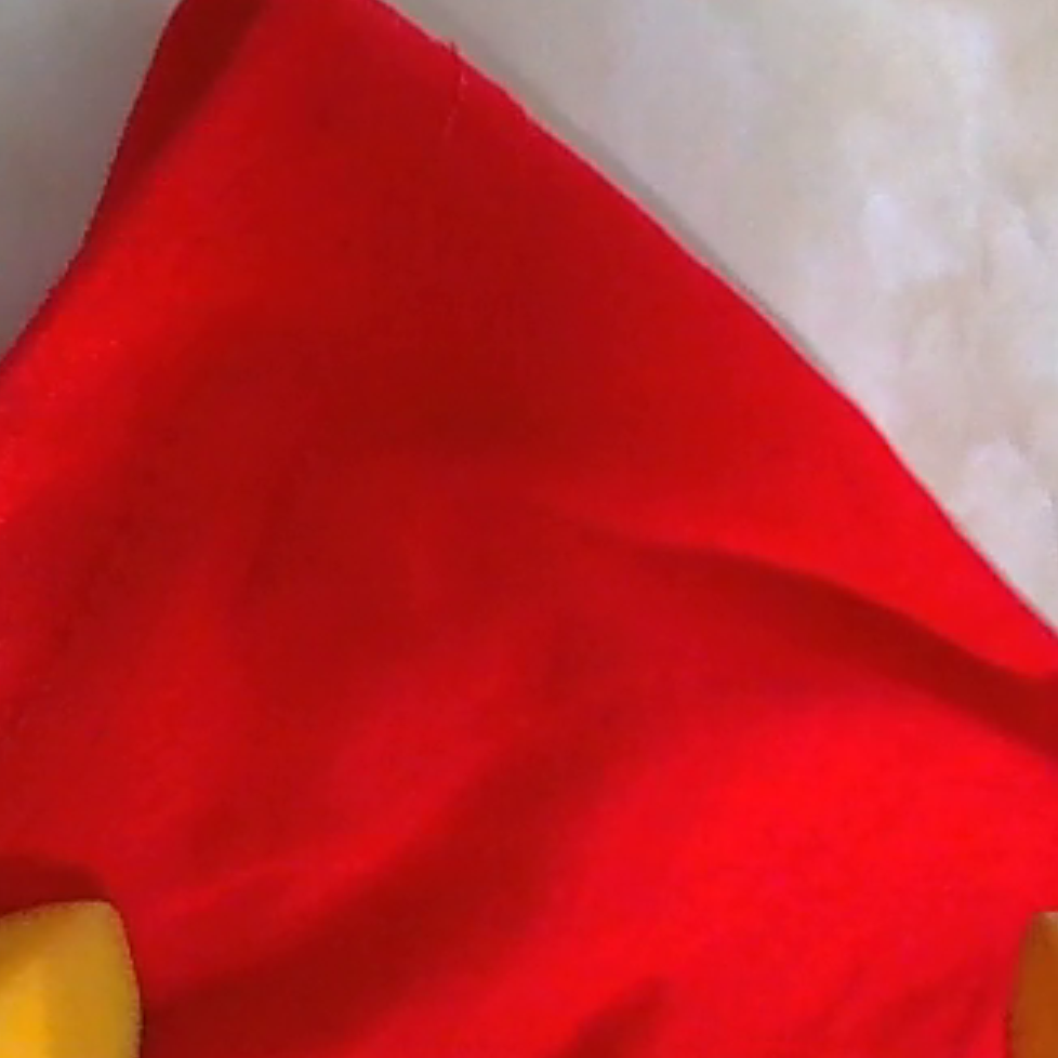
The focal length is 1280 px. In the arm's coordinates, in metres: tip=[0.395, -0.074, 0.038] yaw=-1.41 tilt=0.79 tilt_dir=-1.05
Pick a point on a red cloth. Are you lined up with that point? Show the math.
Red cloth: pixel (572, 787)
Going straight down, the gripper lands at: (398, 872)
Gap right in the image ≈ 0.020 m
Gap up in the image ≈ 0.003 m
Image right, in the arm's axes = (cos(yaw), sin(yaw)) = (cos(-1.41), sin(-1.41)) = (0.160, -0.987)
Image up, in the arm's axes = (-sin(yaw), cos(yaw)) = (0.987, 0.160)
Move = gap right × image right + gap up × image up = 0.020 × (0.160, -0.987) + 0.003 × (0.987, 0.160) = (0.006, -0.019) m
Goal = tip + move = (0.395, -0.074) + (0.006, -0.019) = (0.401, -0.093) m
Length of the move = √(0.006² + (-0.019)²) = 0.01992 m
Lined up (within 0.02 m)? 0.01992 < 0.02, so yes
